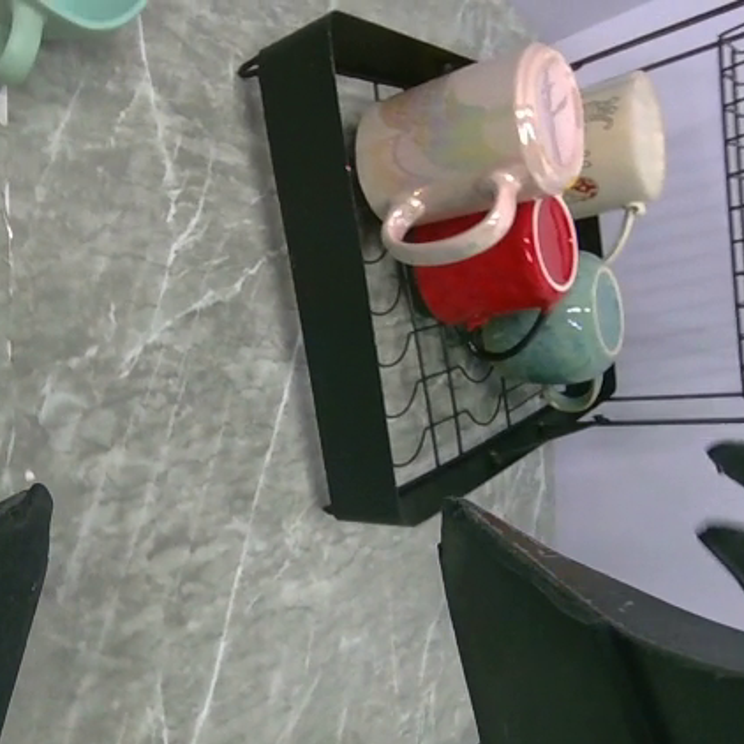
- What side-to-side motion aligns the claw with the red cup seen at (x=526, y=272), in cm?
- Looks like 16.8 cm to the right.
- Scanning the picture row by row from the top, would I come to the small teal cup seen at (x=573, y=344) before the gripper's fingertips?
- Yes.
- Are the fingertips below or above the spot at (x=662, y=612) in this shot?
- In the shot, the fingertips are above the spot at (x=662, y=612).
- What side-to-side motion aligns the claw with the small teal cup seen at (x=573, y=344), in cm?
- Looks like 23.1 cm to the right.
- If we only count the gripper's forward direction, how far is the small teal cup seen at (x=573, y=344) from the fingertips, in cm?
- 30.0 cm along the approach axis.
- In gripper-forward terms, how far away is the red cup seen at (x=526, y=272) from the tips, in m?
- The red cup seen at (x=526, y=272) is 0.282 m ahead.
